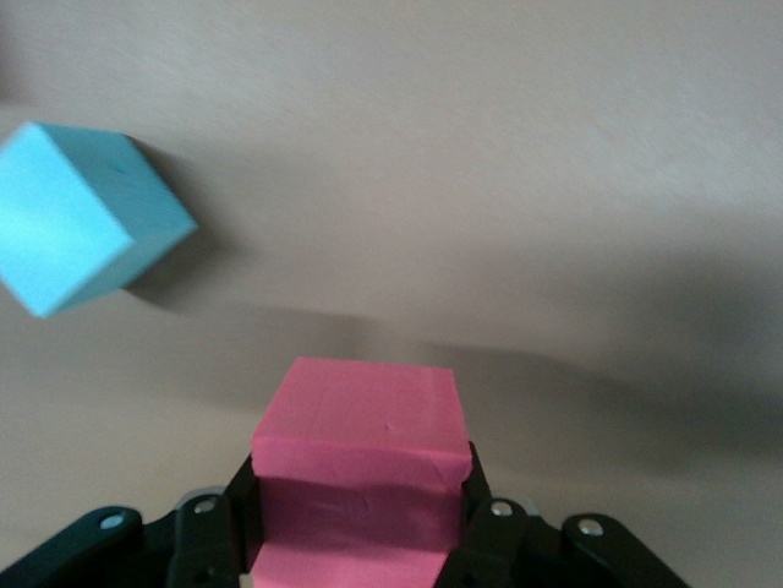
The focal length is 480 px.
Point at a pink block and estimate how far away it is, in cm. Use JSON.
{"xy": [362, 450], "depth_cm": 12.5}
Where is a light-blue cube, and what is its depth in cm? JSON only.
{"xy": [88, 214], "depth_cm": 19.1}
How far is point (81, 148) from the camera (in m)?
0.203
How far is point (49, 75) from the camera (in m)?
0.233
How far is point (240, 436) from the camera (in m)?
0.282
